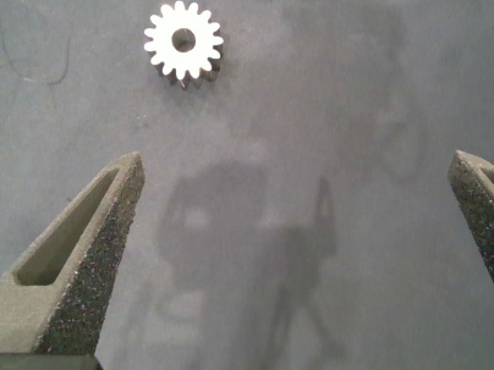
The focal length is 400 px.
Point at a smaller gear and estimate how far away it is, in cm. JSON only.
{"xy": [185, 45], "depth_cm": 27.4}
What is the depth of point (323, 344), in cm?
30.1
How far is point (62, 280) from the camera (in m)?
0.078
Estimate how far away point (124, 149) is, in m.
0.283
